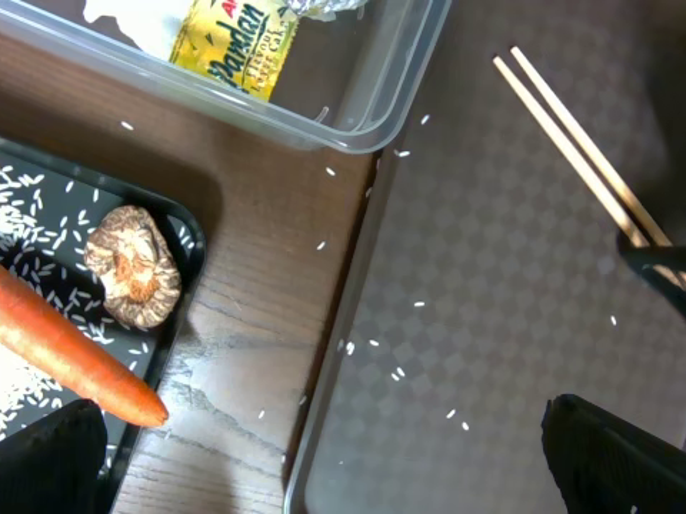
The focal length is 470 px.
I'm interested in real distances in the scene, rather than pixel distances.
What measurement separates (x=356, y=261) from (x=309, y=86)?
0.344ft

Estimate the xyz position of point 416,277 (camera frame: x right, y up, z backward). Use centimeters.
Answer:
(4.5, -1.3, -28.9)

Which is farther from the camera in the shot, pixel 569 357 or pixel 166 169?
pixel 569 357

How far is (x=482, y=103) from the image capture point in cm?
28.8

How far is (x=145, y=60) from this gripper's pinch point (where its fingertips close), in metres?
0.14

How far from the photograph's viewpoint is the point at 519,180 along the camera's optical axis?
11.74 inches

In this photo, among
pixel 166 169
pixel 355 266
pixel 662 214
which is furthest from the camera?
pixel 662 214

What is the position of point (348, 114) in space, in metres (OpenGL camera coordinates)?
(0.002, 0.080, -0.261)

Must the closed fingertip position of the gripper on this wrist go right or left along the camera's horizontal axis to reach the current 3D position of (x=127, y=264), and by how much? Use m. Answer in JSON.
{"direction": "left", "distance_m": 0.103}

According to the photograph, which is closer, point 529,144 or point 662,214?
point 529,144

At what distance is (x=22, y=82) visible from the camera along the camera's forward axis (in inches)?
9.16

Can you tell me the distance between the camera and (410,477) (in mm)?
302

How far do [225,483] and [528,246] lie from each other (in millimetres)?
241

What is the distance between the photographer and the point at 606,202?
1.030ft

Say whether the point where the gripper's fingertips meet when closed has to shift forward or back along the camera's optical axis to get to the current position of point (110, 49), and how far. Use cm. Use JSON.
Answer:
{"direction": "forward", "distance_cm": 6.9}

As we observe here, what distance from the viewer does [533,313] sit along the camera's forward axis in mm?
310

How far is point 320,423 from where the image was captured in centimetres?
28.5

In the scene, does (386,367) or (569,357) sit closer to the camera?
(386,367)

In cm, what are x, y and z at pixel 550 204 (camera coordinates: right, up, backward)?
(13.4, 3.4, -30.5)

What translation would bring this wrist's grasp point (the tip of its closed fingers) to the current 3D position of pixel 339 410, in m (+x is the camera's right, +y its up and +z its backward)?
(0.002, -0.061, -0.191)

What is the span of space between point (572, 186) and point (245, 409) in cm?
25.1

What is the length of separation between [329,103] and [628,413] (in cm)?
29.9

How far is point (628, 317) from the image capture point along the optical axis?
32.8cm

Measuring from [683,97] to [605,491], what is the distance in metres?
0.34

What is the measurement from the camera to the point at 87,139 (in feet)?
0.80

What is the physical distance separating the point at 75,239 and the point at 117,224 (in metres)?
0.03

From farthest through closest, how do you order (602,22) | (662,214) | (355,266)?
(662,214) → (602,22) → (355,266)
